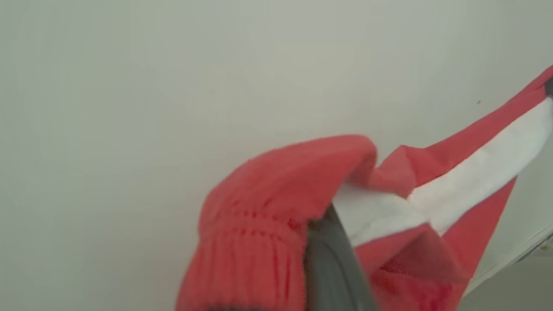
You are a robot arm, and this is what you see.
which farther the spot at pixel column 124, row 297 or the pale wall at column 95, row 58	spot at pixel column 124, row 297
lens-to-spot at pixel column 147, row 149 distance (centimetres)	25.8
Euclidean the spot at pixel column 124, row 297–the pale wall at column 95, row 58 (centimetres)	18.7
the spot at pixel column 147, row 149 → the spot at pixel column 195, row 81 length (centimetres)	6.0
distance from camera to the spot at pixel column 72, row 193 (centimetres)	23.6
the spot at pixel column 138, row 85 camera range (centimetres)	23.8
